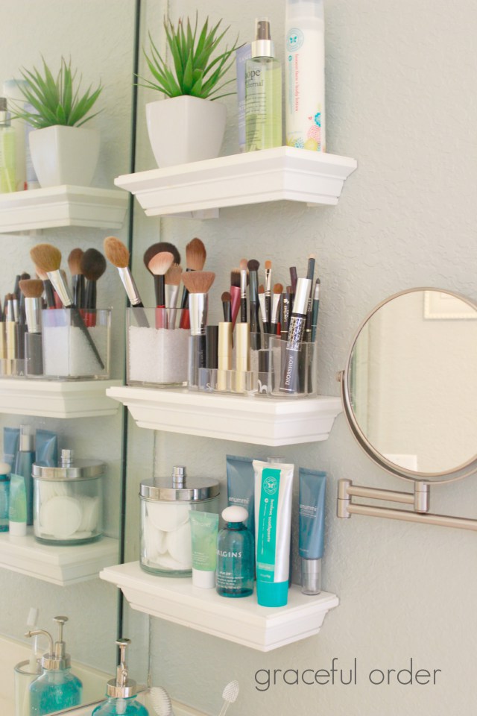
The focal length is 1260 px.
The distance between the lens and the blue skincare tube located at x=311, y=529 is 1.41 metres.
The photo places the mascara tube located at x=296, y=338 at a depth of 1.38 metres.
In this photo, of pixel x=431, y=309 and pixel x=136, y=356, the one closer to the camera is pixel x=431, y=309.
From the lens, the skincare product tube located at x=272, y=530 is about 1.39 metres away.
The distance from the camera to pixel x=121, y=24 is 1.69 metres.
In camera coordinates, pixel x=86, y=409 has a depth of 1.65 metres.
